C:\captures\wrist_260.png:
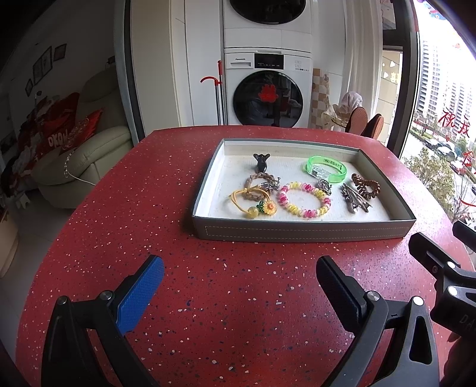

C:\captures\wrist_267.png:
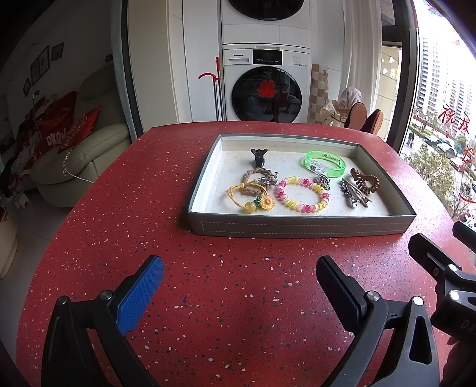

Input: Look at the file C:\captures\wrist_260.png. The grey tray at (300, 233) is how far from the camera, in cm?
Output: 18.3
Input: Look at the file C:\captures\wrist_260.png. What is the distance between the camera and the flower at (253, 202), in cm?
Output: 24.5
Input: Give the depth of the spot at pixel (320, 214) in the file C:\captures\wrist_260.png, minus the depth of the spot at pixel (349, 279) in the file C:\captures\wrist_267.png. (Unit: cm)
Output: 14.5
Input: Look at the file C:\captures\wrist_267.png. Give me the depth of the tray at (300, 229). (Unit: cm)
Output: 18.0
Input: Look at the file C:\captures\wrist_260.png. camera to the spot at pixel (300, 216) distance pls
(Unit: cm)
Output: 22.2
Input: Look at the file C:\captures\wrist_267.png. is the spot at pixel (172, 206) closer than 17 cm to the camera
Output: no
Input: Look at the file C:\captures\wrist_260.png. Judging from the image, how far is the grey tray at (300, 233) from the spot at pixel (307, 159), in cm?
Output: 20.4
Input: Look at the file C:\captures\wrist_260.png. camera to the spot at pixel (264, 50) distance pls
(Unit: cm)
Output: 88.5
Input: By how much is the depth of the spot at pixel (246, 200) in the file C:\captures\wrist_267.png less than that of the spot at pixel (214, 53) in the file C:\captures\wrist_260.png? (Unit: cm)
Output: 68.5
